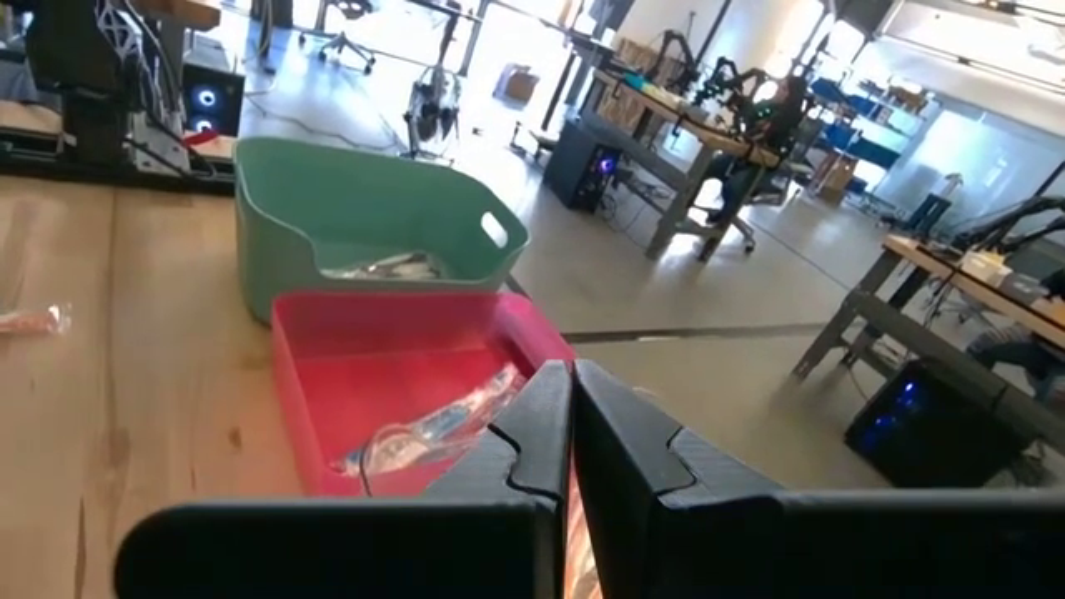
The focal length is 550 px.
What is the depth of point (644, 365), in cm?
236.3
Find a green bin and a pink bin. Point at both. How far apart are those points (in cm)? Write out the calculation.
Green bin: at (341, 208), depth ≈ 60.6 cm
Pink bin: at (383, 355), depth ≈ 51.0 cm
Difference in the image plane ≈ 16.9 cm
Depth difference = 60.6 - 51.0 = 9.6 cm
Total distance = √(difference in the image plane² + depth difference²) = √(16.9² + 9.6²) = 19.4 cm
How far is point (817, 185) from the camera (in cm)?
565.1
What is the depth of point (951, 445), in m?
2.105
